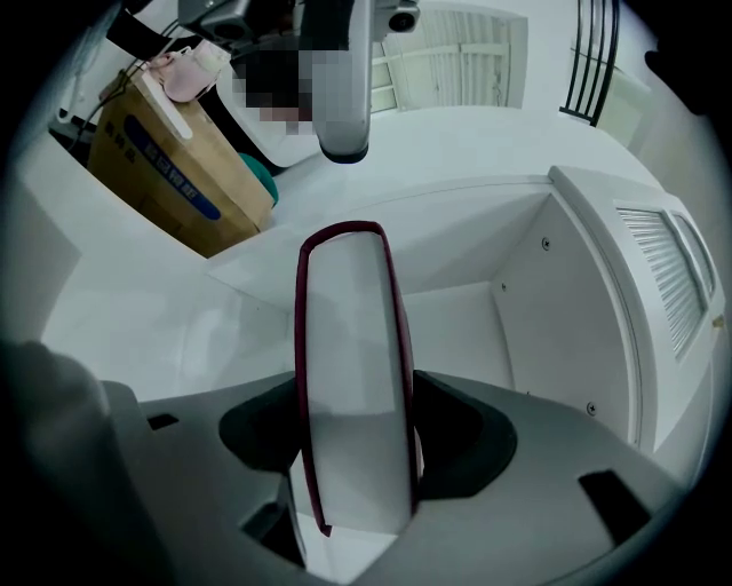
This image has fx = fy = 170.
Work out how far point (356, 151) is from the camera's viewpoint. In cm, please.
7.3 centimetres, roughly.

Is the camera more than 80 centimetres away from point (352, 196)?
No.

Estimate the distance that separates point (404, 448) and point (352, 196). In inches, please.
About 24.8 inches apart.

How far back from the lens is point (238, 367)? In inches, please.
Looks like 10.1 inches.

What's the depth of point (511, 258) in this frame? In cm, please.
Around 21.9 centimetres.

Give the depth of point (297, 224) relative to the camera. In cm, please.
Roughly 18.1 centimetres.

